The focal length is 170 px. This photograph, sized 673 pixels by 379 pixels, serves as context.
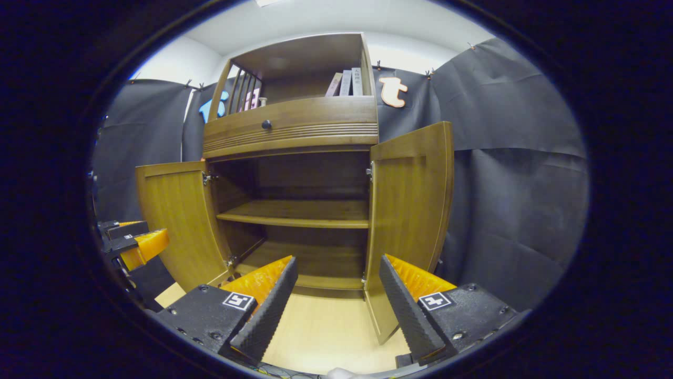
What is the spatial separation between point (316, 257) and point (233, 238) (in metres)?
0.38

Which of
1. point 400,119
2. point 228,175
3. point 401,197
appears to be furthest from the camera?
point 400,119

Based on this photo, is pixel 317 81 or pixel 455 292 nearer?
pixel 455 292

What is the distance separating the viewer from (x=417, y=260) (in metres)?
0.17

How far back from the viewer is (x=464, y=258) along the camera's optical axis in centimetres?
67.4

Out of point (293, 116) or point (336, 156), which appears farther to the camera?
point (336, 156)

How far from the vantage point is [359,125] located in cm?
37.8

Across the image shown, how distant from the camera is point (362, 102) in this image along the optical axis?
36.7 cm

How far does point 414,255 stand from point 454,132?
0.95 m

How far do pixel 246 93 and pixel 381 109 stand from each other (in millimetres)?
762

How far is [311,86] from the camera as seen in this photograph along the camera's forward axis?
0.70 metres

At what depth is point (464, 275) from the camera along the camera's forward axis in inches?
24.69

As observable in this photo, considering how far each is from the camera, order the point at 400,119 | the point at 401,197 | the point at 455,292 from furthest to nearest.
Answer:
1. the point at 400,119
2. the point at 401,197
3. the point at 455,292

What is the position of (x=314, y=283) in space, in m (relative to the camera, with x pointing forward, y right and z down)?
(0.520, -0.084, 0.370)

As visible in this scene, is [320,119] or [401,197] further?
[320,119]

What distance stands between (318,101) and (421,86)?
1.00m

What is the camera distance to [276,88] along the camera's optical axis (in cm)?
70.0

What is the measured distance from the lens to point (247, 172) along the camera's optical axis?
692 millimetres

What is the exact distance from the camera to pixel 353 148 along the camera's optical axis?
1.313ft

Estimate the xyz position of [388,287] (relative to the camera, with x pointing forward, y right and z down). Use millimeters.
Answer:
(111, 41, 86)

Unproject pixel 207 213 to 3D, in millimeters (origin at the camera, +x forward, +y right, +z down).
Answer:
(443, -441, 77)

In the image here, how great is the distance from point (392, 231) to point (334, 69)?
2.869 feet

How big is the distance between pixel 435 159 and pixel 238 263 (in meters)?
0.79
